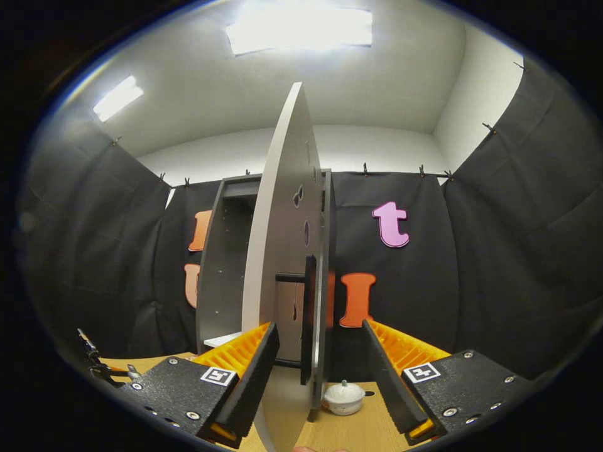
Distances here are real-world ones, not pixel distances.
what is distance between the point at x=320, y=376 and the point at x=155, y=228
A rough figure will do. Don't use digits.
one hundred fifty-six centimetres

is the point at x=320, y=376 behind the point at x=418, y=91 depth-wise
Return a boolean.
false

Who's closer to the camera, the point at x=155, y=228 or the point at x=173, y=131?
the point at x=155, y=228

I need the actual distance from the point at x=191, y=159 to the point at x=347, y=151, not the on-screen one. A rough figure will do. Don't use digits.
two hundred eighteen centimetres

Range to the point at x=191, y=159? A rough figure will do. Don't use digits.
two hundred fifty centimetres

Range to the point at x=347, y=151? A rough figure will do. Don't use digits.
two hundred twenty centimetres

